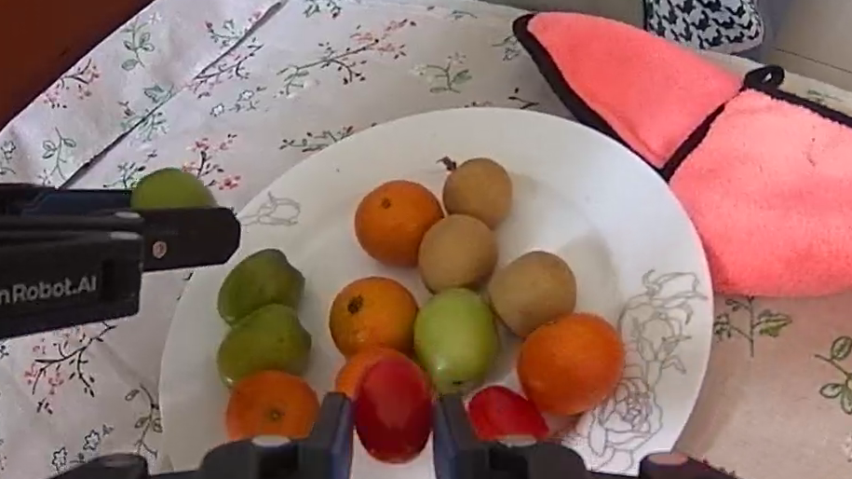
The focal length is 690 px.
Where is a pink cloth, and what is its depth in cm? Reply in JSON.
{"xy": [798, 203], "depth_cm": 20.1}
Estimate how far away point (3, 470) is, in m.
0.273
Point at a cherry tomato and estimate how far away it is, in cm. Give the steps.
Pixel: (395, 413)
Endpoints: (392, 357), (392, 462)
Apparent size = 462 - 357 = 105 px
Real size ≈ 2.1 cm
Depth = focal length × real size / apparent size = 690 × 2.1 / 105 = 13.8 cm
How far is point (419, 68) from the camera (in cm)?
37.1
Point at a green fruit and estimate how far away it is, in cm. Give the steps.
Pixel: (260, 279)
Endpoints: (217, 294), (302, 274)
Apparent size = √((302 - 217)² + (294 - 274)²) = 87 px
Real size ≈ 3.4 cm
Depth = focal length × real size / apparent size = 690 × 3.4 / 87 = 27.0 cm
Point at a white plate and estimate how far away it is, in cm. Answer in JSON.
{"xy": [586, 203], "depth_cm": 25.4}
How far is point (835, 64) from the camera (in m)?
0.713
